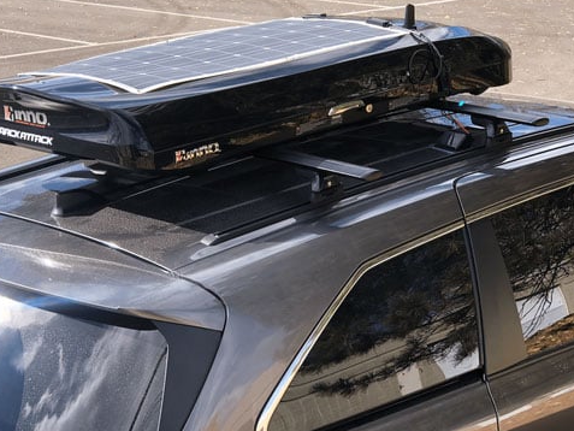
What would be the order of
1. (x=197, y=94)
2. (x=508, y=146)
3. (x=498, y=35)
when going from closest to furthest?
1. (x=197, y=94)
2. (x=508, y=146)
3. (x=498, y=35)

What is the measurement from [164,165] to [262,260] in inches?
14.4

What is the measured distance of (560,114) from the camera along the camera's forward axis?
158 inches

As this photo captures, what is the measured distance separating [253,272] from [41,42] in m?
14.8

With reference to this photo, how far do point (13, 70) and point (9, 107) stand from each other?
1190 centimetres

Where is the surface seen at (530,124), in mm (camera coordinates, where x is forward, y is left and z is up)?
(3696, -779, 292)

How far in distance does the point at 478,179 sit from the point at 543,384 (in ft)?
1.95

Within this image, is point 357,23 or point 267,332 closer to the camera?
point 267,332

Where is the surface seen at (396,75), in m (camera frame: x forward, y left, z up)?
(3.49, -0.33, 0.43)

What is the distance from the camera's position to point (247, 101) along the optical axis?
3.08 metres

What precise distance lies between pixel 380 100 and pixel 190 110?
75 centimetres

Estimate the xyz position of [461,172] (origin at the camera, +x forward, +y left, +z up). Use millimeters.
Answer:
(3299, -500, 123)

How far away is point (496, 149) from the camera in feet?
11.5

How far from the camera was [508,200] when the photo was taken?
3.26 metres

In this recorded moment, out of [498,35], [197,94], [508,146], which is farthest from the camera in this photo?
[498,35]

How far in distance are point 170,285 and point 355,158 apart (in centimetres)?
94

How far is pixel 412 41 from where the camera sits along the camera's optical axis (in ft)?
11.8

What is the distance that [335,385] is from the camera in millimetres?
2720

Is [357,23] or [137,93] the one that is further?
[357,23]

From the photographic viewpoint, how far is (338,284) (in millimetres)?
2782

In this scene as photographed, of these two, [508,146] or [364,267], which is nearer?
[364,267]

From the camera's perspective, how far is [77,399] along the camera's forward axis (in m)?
2.53

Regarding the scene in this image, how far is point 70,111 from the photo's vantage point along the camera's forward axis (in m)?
2.99
